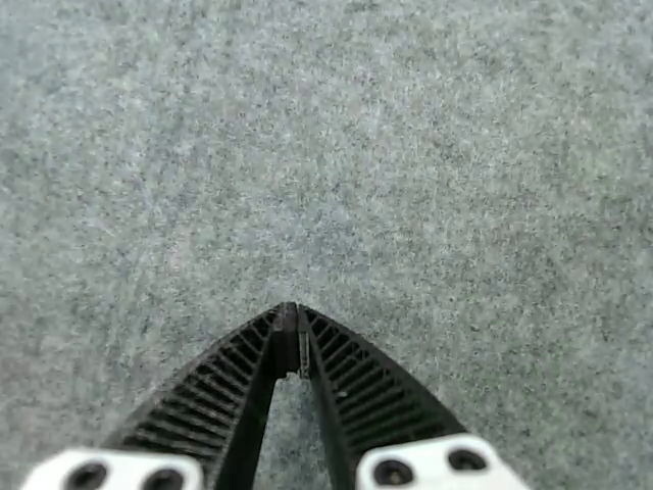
In three-dimensional space, how far apart are point <173, 74> and point <182, 311>?
They're about 3.1 inches apart.
Estimate the real-world distance between point <241, 117> and point <309, 206>.
approx 1.5 inches
How far from the camera would you say point <182, 311> is?
Close to 5.7 inches.
What distance separates point <130, 374> from point <203, 88>?
About 3.7 inches.
Camera-to-point <130, 374> range?
Its depth is about 5.6 inches.
Distance of point <173, 74> from camera < 4 inches? Write 1 for yes and 0 for no.
0
Say the depth of point <317, 302>.
About 5.7 inches.
